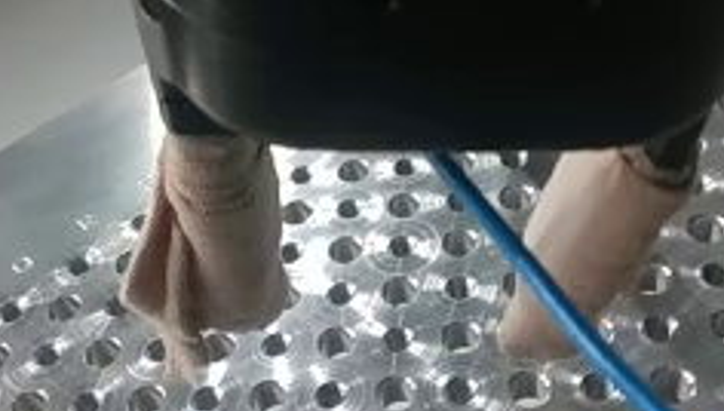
The scene depth at the spot at pixel 148,406 is 209mm.
The scene depth at the spot at pixel 32,13 is 1731mm.
The scene depth at the spot at pixel 467,348 is 206mm.
The scene depth at the spot at pixel 253,360 is 213mm.
